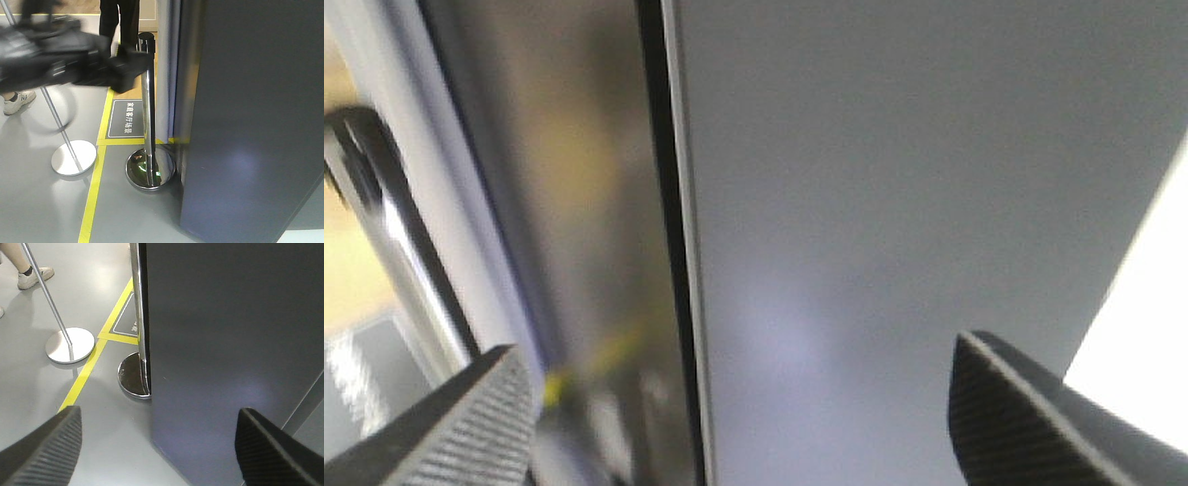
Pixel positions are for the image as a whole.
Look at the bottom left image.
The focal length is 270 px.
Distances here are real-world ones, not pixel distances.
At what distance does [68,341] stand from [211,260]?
125.0 centimetres

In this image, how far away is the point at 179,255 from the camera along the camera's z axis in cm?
49.1

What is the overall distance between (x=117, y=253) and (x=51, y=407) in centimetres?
151.3

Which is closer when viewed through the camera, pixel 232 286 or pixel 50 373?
pixel 232 286

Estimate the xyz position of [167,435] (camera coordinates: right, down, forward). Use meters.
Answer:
(0.020, 0.262, 1.023)

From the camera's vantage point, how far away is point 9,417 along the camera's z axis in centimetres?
132.2

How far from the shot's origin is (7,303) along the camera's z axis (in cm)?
190.2

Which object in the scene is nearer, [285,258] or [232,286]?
[285,258]

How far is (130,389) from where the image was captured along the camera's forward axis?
4.465ft

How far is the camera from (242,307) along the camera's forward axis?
0.437 meters

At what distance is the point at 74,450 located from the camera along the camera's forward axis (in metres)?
0.111

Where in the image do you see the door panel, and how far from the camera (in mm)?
[234, 355], 512 mm

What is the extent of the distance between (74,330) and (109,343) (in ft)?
0.743

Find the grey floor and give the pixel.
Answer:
(34, 377)

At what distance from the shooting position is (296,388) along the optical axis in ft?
1.460

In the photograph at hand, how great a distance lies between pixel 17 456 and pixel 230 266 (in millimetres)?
402

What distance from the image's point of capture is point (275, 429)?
0.096 m

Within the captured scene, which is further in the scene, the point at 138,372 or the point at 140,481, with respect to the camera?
the point at 138,372

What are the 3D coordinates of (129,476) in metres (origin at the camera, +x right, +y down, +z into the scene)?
(-0.131, 0.452, 1.124)
